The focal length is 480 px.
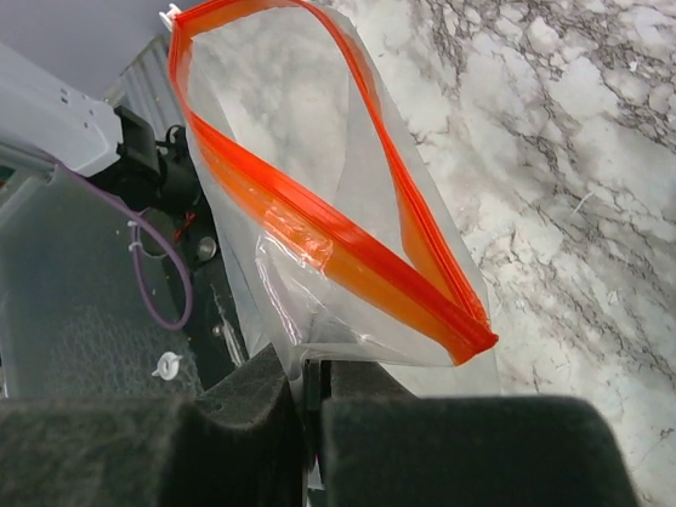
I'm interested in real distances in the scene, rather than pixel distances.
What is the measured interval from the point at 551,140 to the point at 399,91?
0.536 ft

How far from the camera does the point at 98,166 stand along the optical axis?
18.37 inches

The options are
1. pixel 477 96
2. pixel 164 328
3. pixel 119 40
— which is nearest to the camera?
pixel 477 96

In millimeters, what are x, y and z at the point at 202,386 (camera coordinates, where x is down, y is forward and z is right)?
(151, 544, -155)

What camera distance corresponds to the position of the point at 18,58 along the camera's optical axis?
38.5cm

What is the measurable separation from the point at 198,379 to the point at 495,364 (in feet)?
1.096

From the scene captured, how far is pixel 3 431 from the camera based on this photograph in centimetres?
3.3

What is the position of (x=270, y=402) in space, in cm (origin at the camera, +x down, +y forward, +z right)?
(2.3, 7.4, -1.1)

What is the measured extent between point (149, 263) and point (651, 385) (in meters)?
0.560

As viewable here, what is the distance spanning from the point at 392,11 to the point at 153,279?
435mm

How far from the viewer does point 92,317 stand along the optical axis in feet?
2.201

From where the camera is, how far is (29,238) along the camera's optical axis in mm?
799

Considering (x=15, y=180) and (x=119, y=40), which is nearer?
(x=119, y=40)

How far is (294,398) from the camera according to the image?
8.0cm

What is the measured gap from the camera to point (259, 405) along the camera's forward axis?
0.236ft

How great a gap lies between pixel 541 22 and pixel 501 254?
8.59 inches

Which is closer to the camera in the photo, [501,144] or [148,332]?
[501,144]

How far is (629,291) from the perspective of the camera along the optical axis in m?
0.358

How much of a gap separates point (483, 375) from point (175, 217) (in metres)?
0.412

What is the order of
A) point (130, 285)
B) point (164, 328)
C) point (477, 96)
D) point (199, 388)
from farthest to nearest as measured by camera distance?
point (130, 285) > point (164, 328) > point (199, 388) > point (477, 96)

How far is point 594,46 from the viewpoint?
406 mm

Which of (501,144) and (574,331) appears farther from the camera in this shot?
(501,144)

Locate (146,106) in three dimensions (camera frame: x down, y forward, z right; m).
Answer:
(-0.220, 0.709, -0.286)
